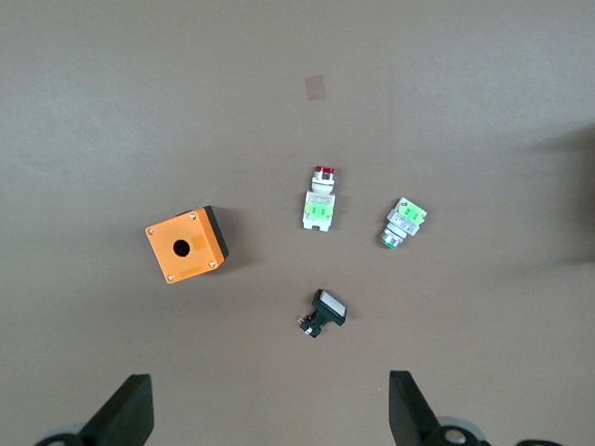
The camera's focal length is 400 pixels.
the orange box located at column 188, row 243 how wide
0.084 meters
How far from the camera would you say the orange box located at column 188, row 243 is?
0.509 meters
